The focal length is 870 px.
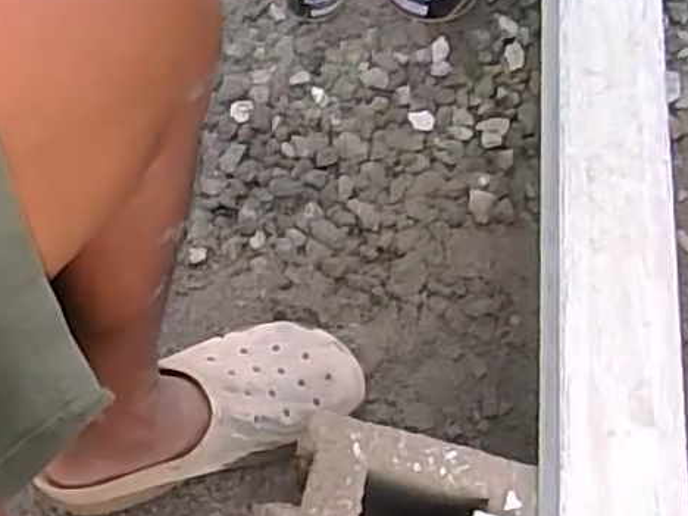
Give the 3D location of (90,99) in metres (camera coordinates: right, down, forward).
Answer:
(-0.103, -0.064, 0.348)

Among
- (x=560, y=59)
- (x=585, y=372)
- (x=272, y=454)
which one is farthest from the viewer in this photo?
(x=272, y=454)

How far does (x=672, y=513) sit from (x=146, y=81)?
1.297ft

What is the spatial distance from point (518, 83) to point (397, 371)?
32.7cm

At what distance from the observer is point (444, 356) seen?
2.657 feet

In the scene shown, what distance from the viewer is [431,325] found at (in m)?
0.818

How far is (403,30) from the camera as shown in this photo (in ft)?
3.005

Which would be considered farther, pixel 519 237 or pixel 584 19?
pixel 519 237

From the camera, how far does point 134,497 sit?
0.696 m

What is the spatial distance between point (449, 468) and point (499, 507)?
0.039 metres

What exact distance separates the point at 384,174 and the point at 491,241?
0.122 metres

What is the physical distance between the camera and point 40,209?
0.373 meters

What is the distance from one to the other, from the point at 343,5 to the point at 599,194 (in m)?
0.420

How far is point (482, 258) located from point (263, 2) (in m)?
0.350

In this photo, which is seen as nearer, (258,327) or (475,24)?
(258,327)

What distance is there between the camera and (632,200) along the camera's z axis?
2.023 ft

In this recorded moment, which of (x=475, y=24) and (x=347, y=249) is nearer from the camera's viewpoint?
(x=347, y=249)

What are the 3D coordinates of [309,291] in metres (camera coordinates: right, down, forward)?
(-0.033, 0.032, 0.822)

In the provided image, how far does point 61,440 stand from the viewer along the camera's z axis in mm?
452

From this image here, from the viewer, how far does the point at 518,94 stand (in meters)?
0.909

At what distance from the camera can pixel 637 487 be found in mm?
533

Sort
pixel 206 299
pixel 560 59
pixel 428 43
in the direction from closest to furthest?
pixel 560 59 < pixel 206 299 < pixel 428 43

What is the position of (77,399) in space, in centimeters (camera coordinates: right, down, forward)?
(-13.6, 7.2, 43.4)
